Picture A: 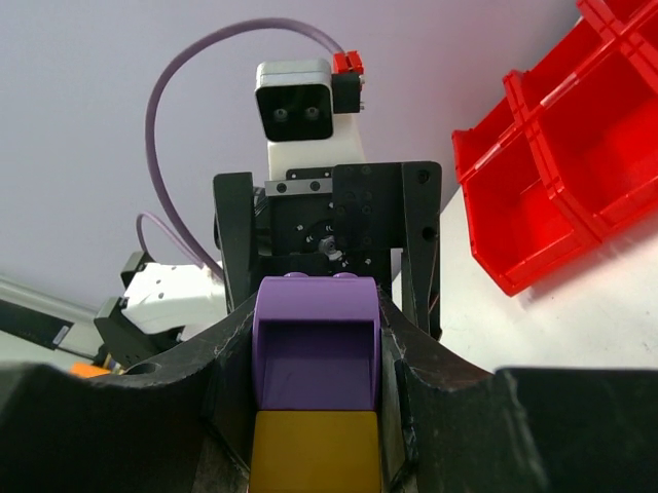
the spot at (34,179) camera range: 69.2 centimeters
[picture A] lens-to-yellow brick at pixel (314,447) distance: 9.6 centimeters
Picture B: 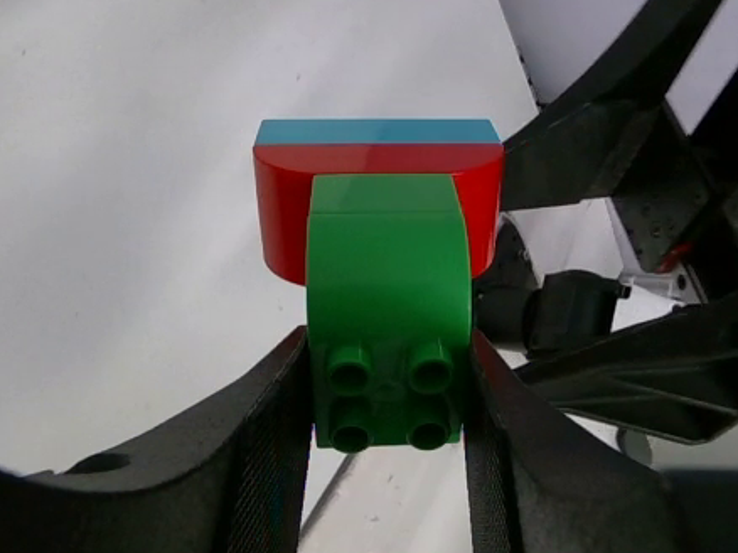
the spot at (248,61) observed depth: 43.0 centimeters
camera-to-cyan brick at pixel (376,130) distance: 17.2 centimeters
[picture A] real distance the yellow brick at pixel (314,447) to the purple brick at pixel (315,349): 2.3 centimeters
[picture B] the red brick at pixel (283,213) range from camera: 15.7 centimeters
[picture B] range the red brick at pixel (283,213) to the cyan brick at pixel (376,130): 3.5 centimeters
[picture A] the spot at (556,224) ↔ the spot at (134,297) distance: 49.1 centimeters
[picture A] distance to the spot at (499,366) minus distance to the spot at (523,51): -19.8 centimeters
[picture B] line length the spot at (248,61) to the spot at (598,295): 32.2 centimeters
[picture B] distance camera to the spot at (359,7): 50.0 centimeters
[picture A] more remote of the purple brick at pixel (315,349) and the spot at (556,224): the spot at (556,224)
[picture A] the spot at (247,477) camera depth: 10.0 centimeters
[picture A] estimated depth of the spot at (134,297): 41.9 centimeters
